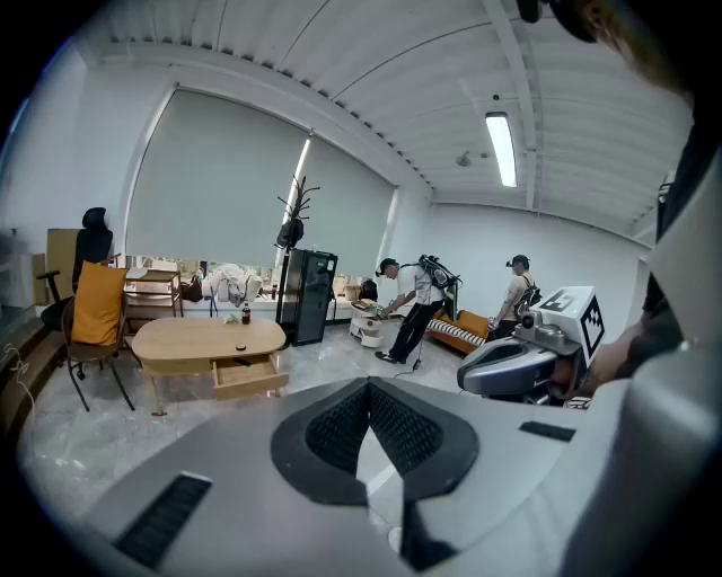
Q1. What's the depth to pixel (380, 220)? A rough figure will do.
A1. 2.9 metres.

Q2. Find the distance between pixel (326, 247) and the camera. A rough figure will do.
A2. 2.3 metres.

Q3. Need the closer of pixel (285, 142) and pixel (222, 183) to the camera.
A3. Pixel (222, 183).

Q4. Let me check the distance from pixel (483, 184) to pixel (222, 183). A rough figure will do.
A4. 3.7 metres.

